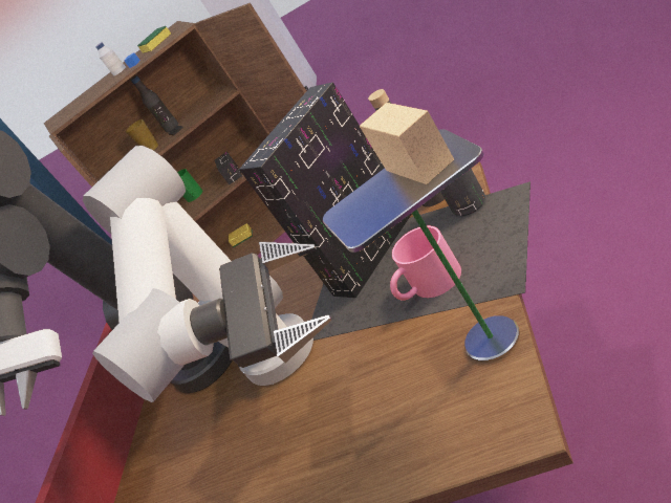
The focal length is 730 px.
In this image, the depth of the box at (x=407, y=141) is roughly 0.80m.
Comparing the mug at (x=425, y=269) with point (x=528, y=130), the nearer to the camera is the mug at (x=425, y=269).
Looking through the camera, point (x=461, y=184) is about 1.21m away.
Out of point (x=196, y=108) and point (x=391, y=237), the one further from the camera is point (x=196, y=108).
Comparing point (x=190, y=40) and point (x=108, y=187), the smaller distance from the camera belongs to point (x=108, y=187).
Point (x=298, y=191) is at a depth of 1.15m.
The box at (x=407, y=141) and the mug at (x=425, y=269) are 0.34m apart.
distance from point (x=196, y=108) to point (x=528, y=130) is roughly 1.24m
